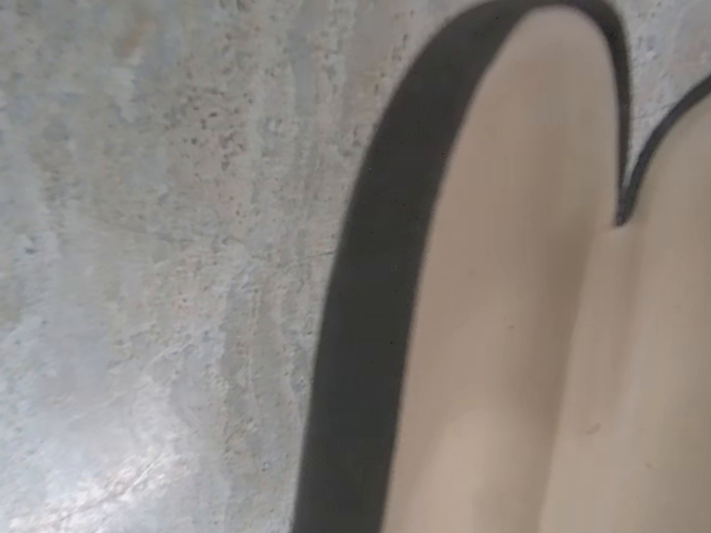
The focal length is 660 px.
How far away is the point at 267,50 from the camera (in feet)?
0.446

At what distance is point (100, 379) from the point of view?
0.469 feet

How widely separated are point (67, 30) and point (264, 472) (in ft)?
0.338

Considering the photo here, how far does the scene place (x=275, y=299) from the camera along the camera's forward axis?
0.495 ft

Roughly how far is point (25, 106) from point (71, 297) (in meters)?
0.037

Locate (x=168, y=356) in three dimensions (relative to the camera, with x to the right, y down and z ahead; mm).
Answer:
(-43, 19, 147)

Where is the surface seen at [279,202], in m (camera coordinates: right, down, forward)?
(-0.018, -0.013, 0.145)

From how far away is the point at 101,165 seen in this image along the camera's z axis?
0.132m

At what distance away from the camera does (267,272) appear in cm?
14.9

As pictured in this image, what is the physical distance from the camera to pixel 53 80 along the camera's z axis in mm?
125

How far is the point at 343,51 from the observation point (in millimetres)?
141

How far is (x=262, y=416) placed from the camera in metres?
0.158

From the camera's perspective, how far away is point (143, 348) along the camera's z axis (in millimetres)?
144

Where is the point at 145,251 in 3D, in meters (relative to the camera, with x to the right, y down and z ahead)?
(-0.046, -0.003, 0.139)

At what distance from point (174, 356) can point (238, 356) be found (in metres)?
0.015
